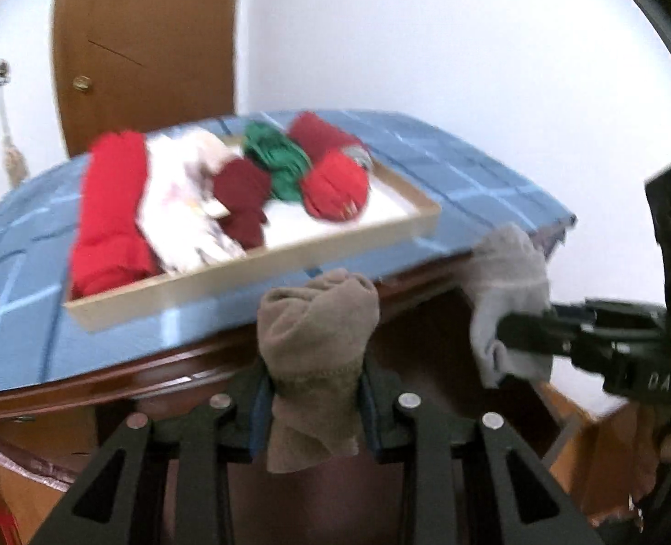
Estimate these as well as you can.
Question: Compute the depth of the spot at pixel (243, 422) in camera coordinates.
Answer: around 2.6 inches

Question: Compute the depth of the spot at pixel (249, 187) in camera coordinates.
Answer: around 9.2 inches

Question: Compute the depth of the spot at pixel (189, 433) in camera coordinates.
Answer: around 2.3 inches

Question: Compute the depth of the spot at pixel (444, 188) in camera coordinates.
Answer: around 13.8 inches

Question: Compute the depth of the spot at pixel (318, 180) in camera coordinates.
Answer: around 9.9 inches

Question: Compute the depth of the spot at pixel (466, 85) in camera coordinates.
Answer: around 21.6 inches

Question: The spot at pixel (318, 180) from the spot at pixel (247, 273), distance?
Answer: around 4.7 inches

